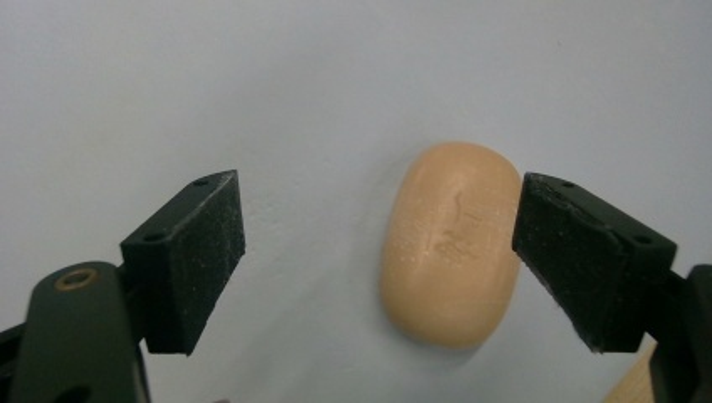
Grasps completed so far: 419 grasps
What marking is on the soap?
It has a faint, worn imprint on its top.
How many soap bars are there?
There is one soap bar.
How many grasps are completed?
419 grasps
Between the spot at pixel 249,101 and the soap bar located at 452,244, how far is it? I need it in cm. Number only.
13.4
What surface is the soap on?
A plain, pale grey surface.
